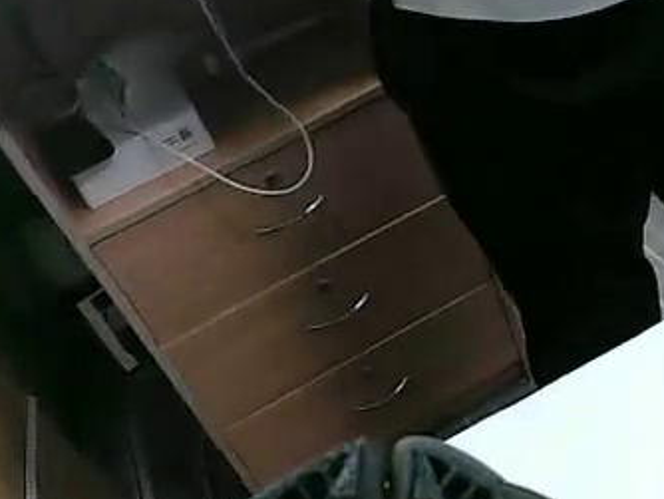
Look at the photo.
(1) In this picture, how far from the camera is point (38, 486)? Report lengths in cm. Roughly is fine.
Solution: about 148 centimeters
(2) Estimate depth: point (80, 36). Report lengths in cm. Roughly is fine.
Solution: about 138 centimeters
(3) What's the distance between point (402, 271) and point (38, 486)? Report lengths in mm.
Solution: about 677 millimeters
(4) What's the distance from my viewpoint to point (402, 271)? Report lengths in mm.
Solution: about 1416 millimeters
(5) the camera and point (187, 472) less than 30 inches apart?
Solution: nope
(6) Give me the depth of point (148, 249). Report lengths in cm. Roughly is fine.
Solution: about 128 centimeters
